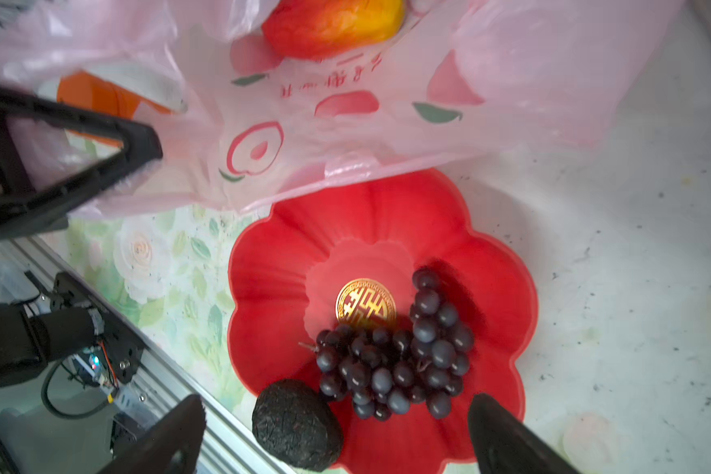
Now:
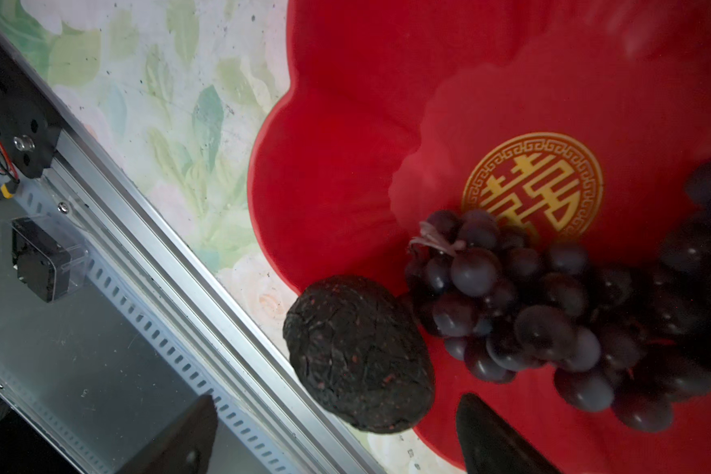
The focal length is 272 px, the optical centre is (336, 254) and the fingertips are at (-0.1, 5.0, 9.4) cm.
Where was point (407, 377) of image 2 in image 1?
[307, 423]
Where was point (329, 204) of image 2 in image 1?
[273, 344]
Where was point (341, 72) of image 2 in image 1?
[258, 290]
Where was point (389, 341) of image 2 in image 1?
[294, 406]
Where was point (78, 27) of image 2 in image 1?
[154, 298]
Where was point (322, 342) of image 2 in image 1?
[261, 415]
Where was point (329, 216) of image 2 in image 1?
[274, 352]
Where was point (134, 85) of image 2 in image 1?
[180, 315]
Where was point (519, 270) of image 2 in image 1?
[354, 349]
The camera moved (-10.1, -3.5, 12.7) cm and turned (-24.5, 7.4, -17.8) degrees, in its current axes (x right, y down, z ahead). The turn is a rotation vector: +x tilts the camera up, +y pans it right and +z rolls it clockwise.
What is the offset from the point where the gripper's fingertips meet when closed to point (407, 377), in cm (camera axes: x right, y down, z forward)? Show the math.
Same point in image 1: (307, 423)
Lens distortion: small
Without the rotation = (307, 423) rotated by (24.5, -7.4, 17.8) degrees = (249, 274)
Parallax in x = 249 - 407 = -158 px
Pixels from centre = 249 - 336 = -87 px
Depth = (focal length * move right - pixels from centre * move ahead) / parallax = (272 * (-10.1) - (-87) * 12.7) / (-158) = (-2747.2 - (-1104.9)) / (-158) = -1642.3 / (-158) = 10.4 cm
Right of the camera: about 2.7 cm
Down from the camera: about 4.4 cm
From the fingertips = (right, down, depth) - fingertips = (2.7, 4.4, 10.4) - (-0.1, 5.0, 9.4) = (2.8, -0.6, 1.0) cm
Between the fingers? maybe
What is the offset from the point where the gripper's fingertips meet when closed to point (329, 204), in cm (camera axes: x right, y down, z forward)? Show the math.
Same point in image 1: (273, 344)
Lens distortion: small
Without the rotation = (273, 344) rotated by (24.5, -7.4, 17.8) degrees = (230, 198)
Parallax in x = 230 - 329 = -99 px
Pixels from centre = 230 - 336 = -106 px
Depth = (focal length * move right - pixels from centre * move ahead) / parallax = (272 * (-10.1) - (-106) * 12.7) / (-99) = (-2747.2 - (-1346.2)) / (-99) = -1401 / (-99) = 14.2 cm
Right of the camera: about -0.4 cm
Down from the camera: about -2.4 cm
From the fingertips = (right, down, depth) - fingertips = (-0.4, -2.4, 14.2) - (-0.1, 5.0, 9.4) = (-0.3, -7.4, 4.8) cm
Between the fingers? no
